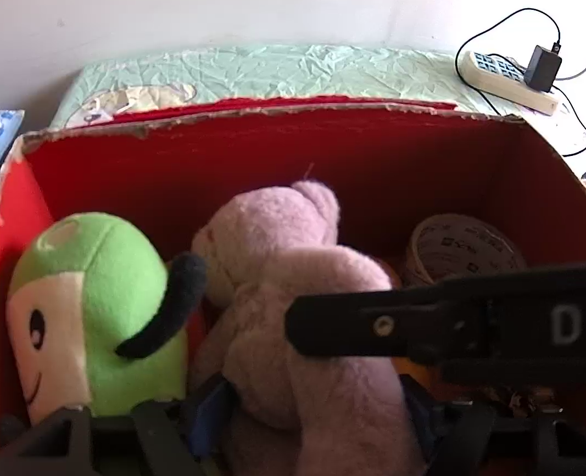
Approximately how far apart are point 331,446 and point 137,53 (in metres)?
0.589

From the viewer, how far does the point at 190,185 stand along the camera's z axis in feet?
0.685

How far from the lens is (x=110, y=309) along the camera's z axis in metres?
0.118

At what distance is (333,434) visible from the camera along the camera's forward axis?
0.103 metres

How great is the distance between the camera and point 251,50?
0.549 meters

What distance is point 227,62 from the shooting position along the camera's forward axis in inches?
20.42

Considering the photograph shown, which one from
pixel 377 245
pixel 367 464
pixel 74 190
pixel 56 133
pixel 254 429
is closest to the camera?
pixel 367 464

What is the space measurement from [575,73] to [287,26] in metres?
0.642

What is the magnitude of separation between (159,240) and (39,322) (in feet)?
0.387

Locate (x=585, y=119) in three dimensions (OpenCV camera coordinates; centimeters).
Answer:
(71.6, -32.0, 79.6)

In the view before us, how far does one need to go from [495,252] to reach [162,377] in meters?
0.227

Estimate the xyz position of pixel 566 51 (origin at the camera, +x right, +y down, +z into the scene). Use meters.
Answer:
(0.557, -0.412, 0.649)

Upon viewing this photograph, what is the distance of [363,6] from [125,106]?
14.99 inches

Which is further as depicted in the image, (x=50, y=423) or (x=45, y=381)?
(x=45, y=381)

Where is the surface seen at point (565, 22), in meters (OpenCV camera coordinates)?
(0.526, -0.450, 0.595)

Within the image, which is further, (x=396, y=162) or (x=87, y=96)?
(x=87, y=96)

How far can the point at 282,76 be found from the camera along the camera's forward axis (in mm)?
496

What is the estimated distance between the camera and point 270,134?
7.86 inches

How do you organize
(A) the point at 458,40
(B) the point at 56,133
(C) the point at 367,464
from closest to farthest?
(C) the point at 367,464
(B) the point at 56,133
(A) the point at 458,40

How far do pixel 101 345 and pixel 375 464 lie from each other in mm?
87

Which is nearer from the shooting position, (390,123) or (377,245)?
(390,123)

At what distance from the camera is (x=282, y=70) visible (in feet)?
1.674

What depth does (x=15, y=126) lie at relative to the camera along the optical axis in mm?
439
